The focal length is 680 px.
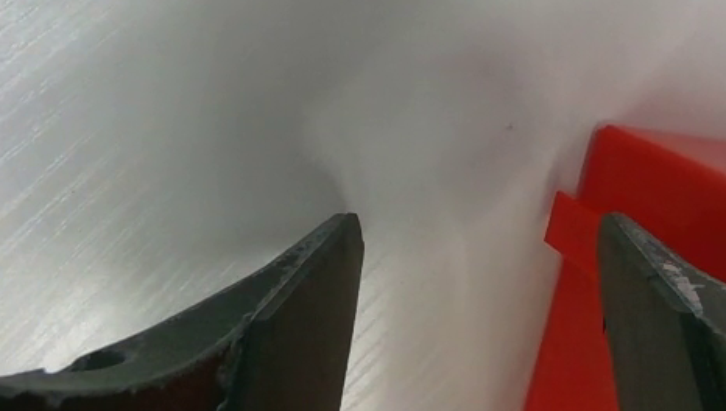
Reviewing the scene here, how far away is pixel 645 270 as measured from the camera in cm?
10.2

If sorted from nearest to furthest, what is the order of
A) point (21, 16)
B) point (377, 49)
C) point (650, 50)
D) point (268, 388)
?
1. point (268, 388)
2. point (21, 16)
3. point (377, 49)
4. point (650, 50)

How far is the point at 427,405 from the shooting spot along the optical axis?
0.600 feet

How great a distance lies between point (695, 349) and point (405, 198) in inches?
3.43

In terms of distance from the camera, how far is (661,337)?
3.63 inches

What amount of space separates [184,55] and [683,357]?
0.329ft

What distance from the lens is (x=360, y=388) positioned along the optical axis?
0.173m

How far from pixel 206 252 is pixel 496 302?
0.246ft

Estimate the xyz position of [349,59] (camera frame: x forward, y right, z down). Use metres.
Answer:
(0.141, -0.002, -0.030)

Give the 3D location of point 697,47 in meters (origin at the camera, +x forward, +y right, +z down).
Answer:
(0.168, 0.091, -0.043)

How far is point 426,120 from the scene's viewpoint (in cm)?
15.1

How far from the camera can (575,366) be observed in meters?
0.171

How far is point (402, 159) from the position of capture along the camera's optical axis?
0.153 meters

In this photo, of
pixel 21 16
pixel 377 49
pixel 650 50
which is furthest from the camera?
pixel 650 50

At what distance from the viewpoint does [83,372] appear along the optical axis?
0.250 feet

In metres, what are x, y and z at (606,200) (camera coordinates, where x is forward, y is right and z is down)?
(0.160, 0.060, -0.001)

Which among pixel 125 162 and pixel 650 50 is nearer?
pixel 125 162

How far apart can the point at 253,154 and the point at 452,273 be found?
0.059 m

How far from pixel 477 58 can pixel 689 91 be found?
0.225 ft

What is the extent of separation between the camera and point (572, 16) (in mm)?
153

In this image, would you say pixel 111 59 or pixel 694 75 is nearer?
pixel 111 59

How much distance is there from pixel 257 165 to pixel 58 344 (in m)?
0.051

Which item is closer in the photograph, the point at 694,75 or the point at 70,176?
the point at 70,176
